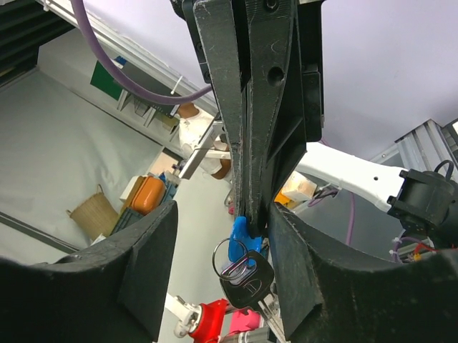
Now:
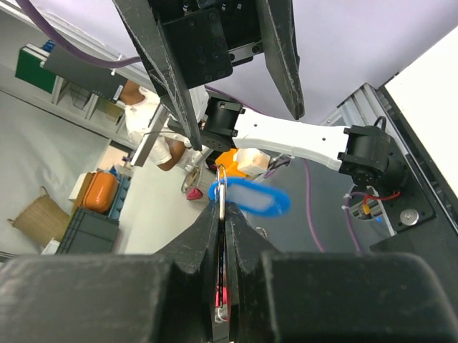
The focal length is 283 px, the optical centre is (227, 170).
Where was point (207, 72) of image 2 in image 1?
moved
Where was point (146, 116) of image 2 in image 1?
[198, 131]
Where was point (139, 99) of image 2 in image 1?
[193, 113]
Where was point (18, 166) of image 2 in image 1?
[81, 163]
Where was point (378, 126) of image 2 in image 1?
[441, 171]
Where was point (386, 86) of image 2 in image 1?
[453, 125]
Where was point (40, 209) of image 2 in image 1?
[94, 204]
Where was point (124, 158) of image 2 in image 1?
[174, 165]
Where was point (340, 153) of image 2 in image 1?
[391, 197]
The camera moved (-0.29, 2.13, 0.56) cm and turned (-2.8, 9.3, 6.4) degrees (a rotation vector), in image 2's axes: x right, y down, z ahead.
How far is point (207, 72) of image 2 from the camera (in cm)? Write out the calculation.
In image 1: it moved, so can't triangulate
Depth ≈ 21.1 cm
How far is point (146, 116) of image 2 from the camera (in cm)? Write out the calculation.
In image 1: (198, 131)
Lens distortion: small
Without the rotation = (198, 131) rotated by (2.8, -9.3, -6.4) degrees = (145, 122)
Shift in y = 122 − 116 = 6 px, too small to triangulate
Depth ≈ 147.3 cm
